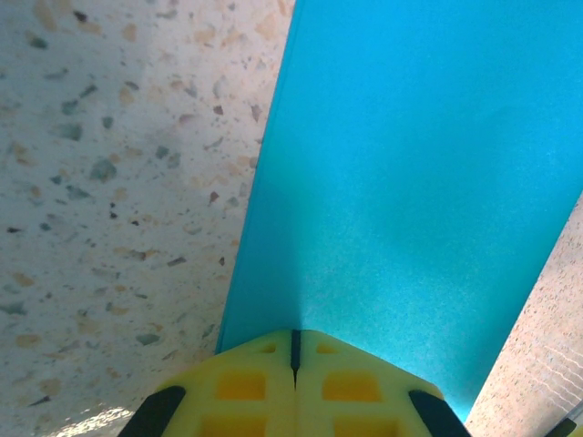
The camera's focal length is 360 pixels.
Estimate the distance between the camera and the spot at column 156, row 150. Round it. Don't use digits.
six centimetres

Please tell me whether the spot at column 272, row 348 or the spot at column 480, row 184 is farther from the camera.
the spot at column 480, row 184

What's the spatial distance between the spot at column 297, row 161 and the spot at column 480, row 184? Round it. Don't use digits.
six centimetres

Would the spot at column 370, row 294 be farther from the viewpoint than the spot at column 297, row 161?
yes

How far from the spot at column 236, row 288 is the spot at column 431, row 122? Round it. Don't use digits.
six centimetres

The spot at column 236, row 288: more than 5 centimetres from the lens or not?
yes

